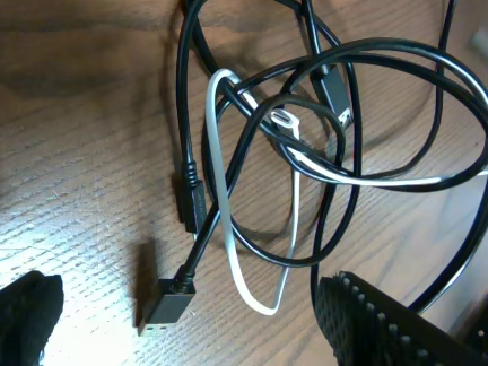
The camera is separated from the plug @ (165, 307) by 15 centimeters.
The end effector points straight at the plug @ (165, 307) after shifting 1 centimeter left and 5 centimeters down.
